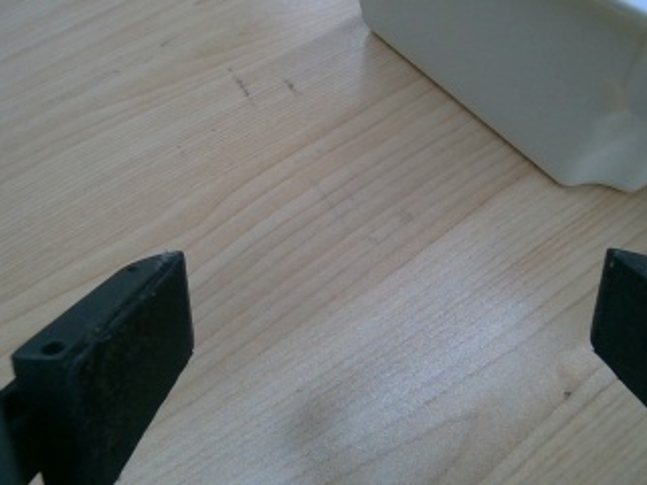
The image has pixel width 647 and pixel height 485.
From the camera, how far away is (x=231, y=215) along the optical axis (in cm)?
18.5

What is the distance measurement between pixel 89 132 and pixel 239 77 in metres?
0.08

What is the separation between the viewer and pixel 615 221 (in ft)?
0.49

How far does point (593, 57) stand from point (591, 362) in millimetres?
87

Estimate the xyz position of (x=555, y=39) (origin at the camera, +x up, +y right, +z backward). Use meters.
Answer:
(0.058, 0.066, -0.120)

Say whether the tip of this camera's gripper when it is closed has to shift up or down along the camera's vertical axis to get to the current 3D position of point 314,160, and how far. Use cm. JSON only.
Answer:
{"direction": "up", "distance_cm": 4.2}

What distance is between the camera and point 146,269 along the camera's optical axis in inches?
3.45

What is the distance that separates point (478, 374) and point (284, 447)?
0.06 m

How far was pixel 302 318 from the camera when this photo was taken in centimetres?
15.4

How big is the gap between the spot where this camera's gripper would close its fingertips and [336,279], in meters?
0.05

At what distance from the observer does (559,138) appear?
14.5 centimetres

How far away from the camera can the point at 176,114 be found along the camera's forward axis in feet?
0.74

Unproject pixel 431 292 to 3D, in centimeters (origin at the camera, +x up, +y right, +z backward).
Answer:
(-1.7, 3.7, -15.0)

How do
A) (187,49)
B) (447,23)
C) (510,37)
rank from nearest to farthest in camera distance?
(510,37) < (447,23) < (187,49)

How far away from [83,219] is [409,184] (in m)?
0.14

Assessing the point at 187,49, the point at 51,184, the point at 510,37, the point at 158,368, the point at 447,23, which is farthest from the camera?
the point at 187,49

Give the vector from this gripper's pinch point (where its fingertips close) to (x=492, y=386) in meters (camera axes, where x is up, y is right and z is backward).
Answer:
(-0.037, 0.036, -0.018)

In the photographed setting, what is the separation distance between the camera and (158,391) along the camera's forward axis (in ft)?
0.28

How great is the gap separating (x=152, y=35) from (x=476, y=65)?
205mm

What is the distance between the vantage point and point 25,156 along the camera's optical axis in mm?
231

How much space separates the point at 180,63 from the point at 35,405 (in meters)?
0.23

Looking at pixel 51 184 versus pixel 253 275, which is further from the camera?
pixel 51 184

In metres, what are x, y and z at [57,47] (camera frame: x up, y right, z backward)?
(0.125, -0.170, -0.285)

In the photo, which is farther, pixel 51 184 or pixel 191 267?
pixel 51 184

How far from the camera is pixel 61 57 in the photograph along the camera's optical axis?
0.28 metres

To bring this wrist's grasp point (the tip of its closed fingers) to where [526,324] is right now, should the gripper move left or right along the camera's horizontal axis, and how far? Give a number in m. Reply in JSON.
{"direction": "right", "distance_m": 0.050}

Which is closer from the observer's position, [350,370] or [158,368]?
[158,368]
